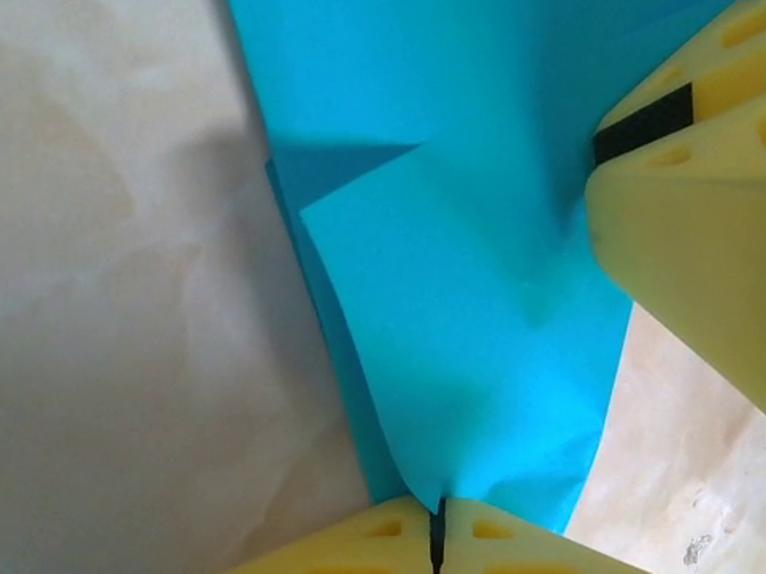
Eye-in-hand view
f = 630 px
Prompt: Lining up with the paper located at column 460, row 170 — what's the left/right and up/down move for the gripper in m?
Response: right by 0.003 m, up by 0.051 m

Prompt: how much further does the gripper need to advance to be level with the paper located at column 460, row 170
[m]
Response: 0.015 m

